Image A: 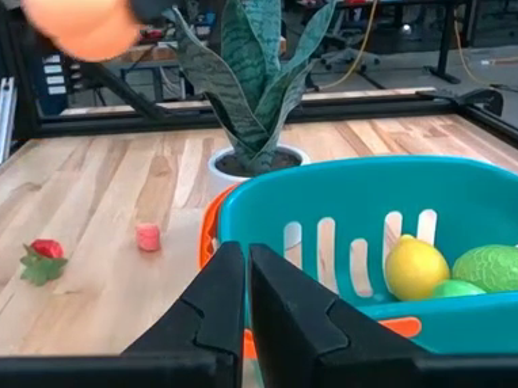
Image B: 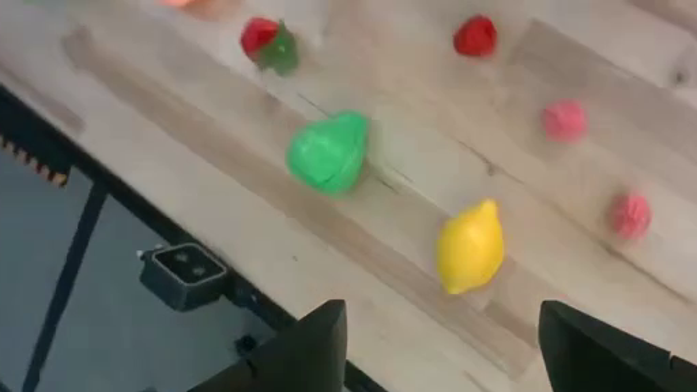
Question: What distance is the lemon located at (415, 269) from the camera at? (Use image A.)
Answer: Roughly 28.7 centimeters from the viewpoint.

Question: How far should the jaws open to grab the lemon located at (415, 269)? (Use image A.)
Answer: I'd put it at 3.8 centimeters.

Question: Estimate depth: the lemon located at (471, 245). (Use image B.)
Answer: About 27.5 centimeters from the camera.

